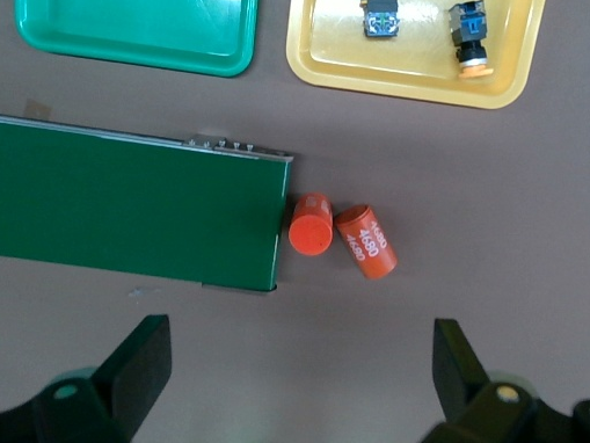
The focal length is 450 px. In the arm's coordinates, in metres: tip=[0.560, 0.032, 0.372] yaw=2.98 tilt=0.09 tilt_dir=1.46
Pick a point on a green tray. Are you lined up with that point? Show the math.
Green tray: at (205, 1)
Going straight down, the gripper lands at: (321, 151)
Offset right in the image ≈ -0.126 m
Offset up in the image ≈ 0.170 m
Image right, in the arm's axes = (cos(yaw), sin(yaw)) = (cos(2.98), sin(2.98)) = (-0.987, 0.161)
Image up, in the arm's axes = (-sin(yaw), cos(yaw)) = (-0.161, -0.987)
Move = offset right × image right + offset up × image up = -0.126 × (-0.987, 0.161) + 0.170 × (-0.161, -0.987) = (0.097, -0.188) m
New position = tip + move = (0.560, 0.032) + (0.097, -0.188) = (0.657, -0.156) m
Distance to move = √(0.097² + (-0.188)²) = 0.212 m
Lined up (within 0.02 m)? 0.212 ≥ 0.02, so no
